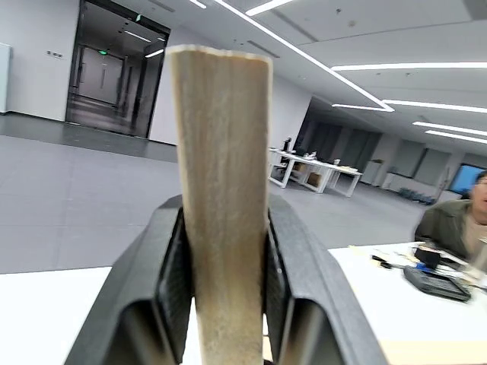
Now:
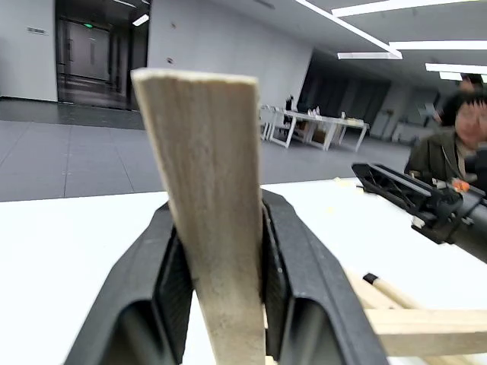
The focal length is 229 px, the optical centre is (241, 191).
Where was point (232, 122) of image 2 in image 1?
moved
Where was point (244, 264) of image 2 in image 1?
moved
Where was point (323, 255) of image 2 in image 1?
on the gripper
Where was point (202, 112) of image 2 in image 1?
moved
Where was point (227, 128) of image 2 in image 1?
moved
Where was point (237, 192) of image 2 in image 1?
moved
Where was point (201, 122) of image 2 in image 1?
moved
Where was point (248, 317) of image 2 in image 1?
moved
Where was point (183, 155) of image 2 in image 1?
moved
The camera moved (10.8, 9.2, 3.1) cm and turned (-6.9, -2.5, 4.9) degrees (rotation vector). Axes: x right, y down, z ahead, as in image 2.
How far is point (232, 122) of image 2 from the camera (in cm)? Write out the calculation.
Match in image 1: it moved, so can't triangulate
Depth by eye ≈ 5.5 cm
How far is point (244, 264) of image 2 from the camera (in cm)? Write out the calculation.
Match in image 1: it moved, so can't triangulate
Depth by eye ≈ 6.8 cm
